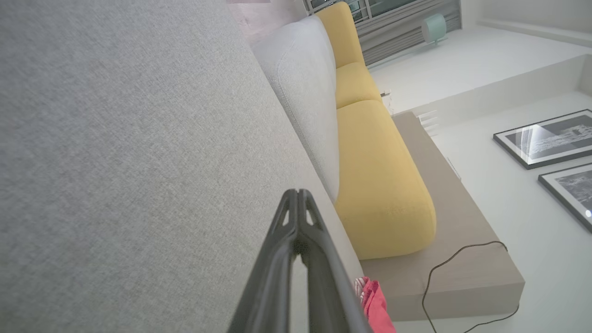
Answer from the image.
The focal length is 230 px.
Work out how far pixel 341,161 is from the camera's viewpoint. Answer in mm.
1179 mm
how far is pixel 360,58 from pixel 440,107 in real life
Answer in mm.
1258 mm
distance camera pixel 58,104
Answer in mm.
114 mm
Need depth of pixel 440,107 from the camera. Answer in mm.
1836 mm
Looking at this photo, what's the depth of pixel 360,58 in mm?
2676 mm
Depth check: is pixel 213,282 in front of pixel 243,93 from the camera's point of view? (yes/no)
yes
Estimate the distance from the camera to pixel 51,268. Answer in mm.
99 mm
